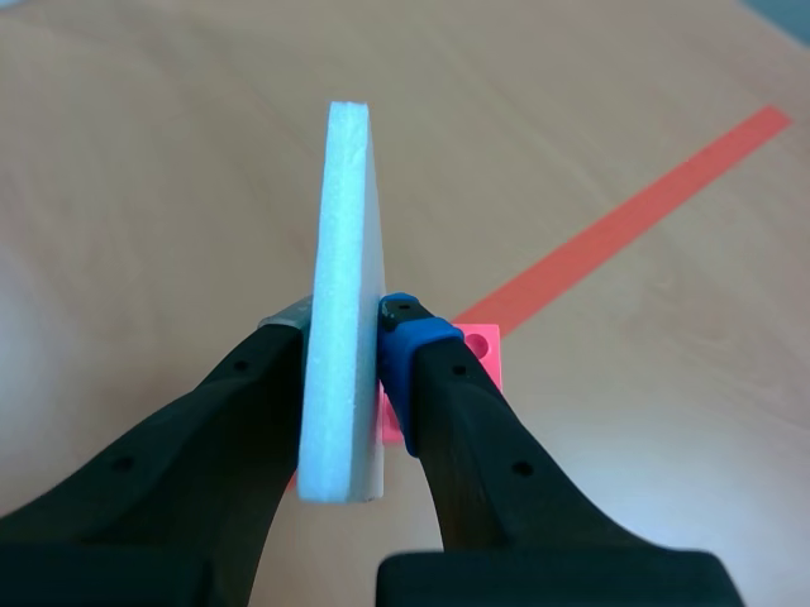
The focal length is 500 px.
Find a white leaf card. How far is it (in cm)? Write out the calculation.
Position in the image: (338, 240)
Edges: (340, 502), (342, 101)
Apparent size = √((342 - 340)² + (502 - 101)²) = 401 px
Real size ≈ 7.1 cm
Distance = focal length × real size / apparent size = 500 × 7.1 / 401 = 8.9 cm
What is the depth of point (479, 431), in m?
0.071
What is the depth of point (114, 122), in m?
0.254
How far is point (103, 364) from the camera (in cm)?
19.5
